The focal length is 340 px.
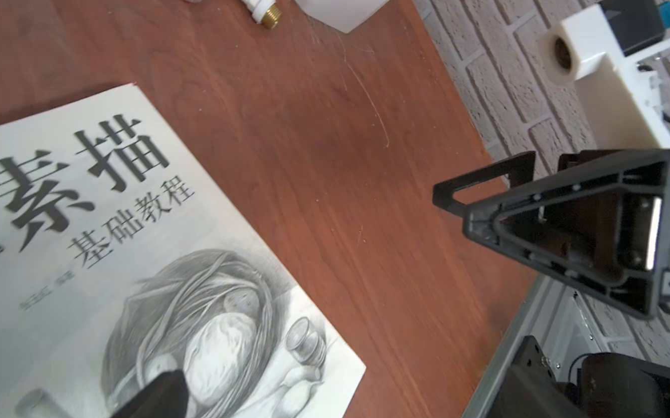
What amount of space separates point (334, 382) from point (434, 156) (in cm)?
30.1

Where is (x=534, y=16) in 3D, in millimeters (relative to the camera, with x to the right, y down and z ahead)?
(304, -276, 480)

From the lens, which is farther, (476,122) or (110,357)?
(476,122)

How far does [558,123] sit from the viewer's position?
50.9 cm

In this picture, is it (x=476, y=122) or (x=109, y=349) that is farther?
(x=476, y=122)

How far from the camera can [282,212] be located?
28.7cm

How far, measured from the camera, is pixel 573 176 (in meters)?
0.146

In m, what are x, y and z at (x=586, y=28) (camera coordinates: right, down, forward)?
(0.133, -0.089, 0.165)

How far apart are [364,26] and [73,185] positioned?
0.379 m

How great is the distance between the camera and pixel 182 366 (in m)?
0.207

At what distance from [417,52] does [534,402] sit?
0.517 m

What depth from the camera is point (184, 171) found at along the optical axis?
0.783 ft

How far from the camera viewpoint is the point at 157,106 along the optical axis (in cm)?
25.0

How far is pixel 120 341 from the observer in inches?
7.69

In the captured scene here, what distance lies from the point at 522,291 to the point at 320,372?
370mm

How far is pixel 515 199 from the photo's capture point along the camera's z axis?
0.157 metres

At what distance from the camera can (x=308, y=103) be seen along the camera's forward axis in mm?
340

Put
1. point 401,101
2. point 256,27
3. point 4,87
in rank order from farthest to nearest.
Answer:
point 401,101 > point 256,27 > point 4,87

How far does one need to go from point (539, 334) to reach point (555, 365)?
44 millimetres

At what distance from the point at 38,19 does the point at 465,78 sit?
1.850 feet

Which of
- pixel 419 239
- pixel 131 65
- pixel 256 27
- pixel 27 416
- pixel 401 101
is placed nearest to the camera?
pixel 27 416

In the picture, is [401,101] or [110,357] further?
[401,101]

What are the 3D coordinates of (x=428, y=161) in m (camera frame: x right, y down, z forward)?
(0.126, -0.060, 0.441)
